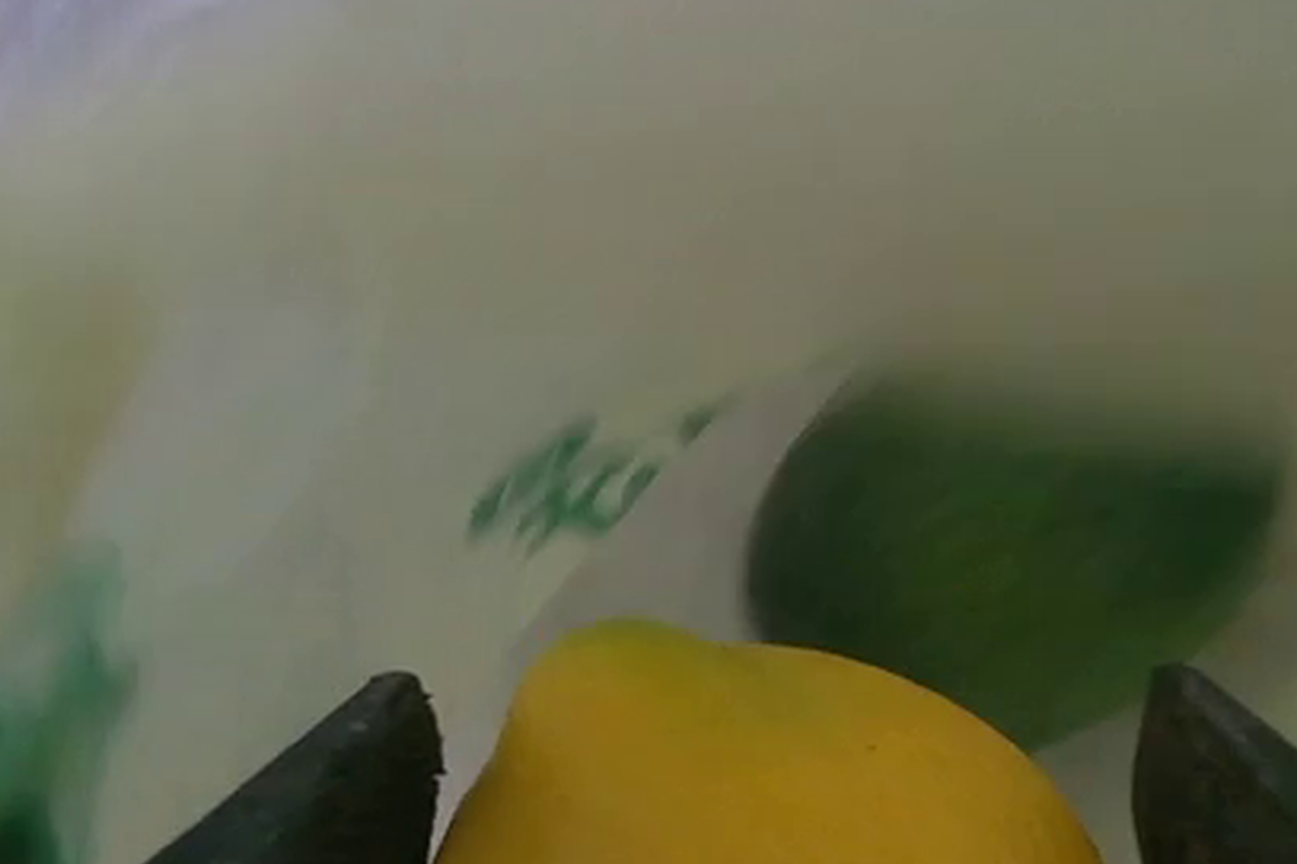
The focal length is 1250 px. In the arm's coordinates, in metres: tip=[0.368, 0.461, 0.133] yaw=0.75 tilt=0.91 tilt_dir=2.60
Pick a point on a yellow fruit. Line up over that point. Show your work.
Yellow fruit: at (766, 859)
Going straight down, the gripper lands at: (787, 741)
Offset right in the image ≈ 0.002 m
Offset up in the image ≈ -0.008 m
Image right, in the arm's axes = (cos(yaw), sin(yaw)) = (cos(0.75), sin(0.75)) = (0.732, 0.682)
Image up, in the arm's axes = (-sin(yaw), cos(yaw)) = (-0.682, 0.732)
Move = offset right × image right + offset up × image up = 0.002 × (0.732, 0.682) + (-0.008) × (-0.682, 0.732) = (0.007, -0.004) m
New position = tip + move = (0.368, 0.461) + (0.007, -0.004) = (0.375, 0.457) m
Length of the move = √(0.007² + (-0.004)²) = 0.008 m
Lined up to begin with (within 0.02 m)? 0.008 < 0.02, so yes
